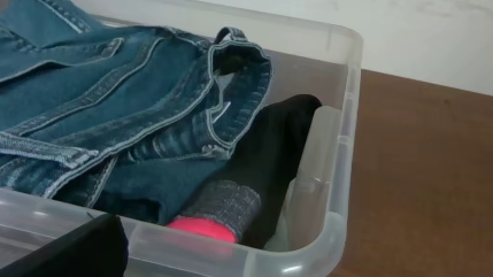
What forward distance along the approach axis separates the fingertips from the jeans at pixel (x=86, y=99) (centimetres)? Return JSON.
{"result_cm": 15.9}
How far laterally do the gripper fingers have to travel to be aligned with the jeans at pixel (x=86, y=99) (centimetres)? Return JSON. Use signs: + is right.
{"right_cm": -14.9}
